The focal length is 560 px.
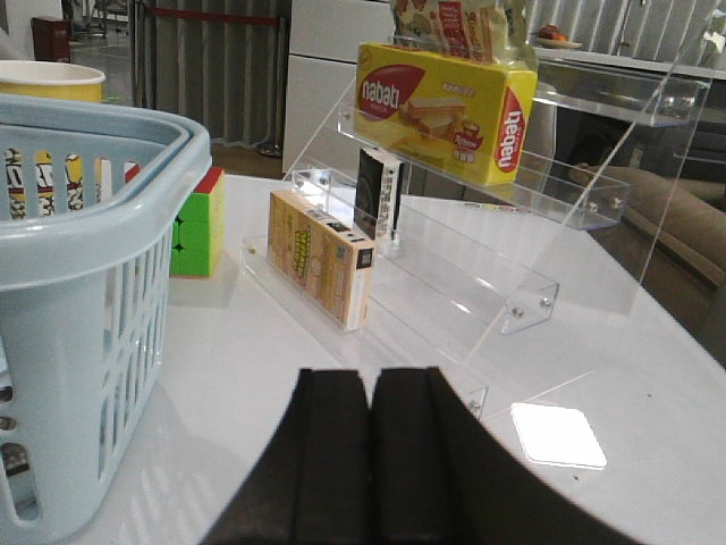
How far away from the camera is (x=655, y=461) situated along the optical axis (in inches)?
15.66

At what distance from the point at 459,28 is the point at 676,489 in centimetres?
39.9

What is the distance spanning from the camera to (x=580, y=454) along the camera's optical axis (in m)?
0.395

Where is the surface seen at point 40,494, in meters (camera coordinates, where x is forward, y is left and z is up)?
(0.259, 0.147, -0.108)

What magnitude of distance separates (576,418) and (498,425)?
0.223ft

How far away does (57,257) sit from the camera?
0.627 ft

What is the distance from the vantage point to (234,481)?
1.108 feet

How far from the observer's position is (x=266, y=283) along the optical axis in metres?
0.574

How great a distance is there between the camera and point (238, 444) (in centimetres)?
36.6

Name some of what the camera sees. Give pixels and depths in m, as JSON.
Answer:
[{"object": "small carton", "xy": [318, 256], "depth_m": 0.512}, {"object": "colour cube", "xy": [197, 223], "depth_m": 0.541}, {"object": "yellow nabati box", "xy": [448, 107], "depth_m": 0.475}]

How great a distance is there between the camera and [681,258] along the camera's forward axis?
1180mm

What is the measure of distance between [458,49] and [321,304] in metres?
0.268

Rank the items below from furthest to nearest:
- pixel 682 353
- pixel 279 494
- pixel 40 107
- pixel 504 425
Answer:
pixel 682 353 → pixel 504 425 → pixel 40 107 → pixel 279 494

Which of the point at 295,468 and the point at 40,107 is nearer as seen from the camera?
the point at 295,468

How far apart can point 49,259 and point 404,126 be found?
1.271ft

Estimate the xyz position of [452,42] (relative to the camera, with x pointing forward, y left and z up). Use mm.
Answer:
(518, -85, 200)

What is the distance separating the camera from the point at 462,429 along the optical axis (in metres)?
0.089

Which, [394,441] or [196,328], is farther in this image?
[196,328]
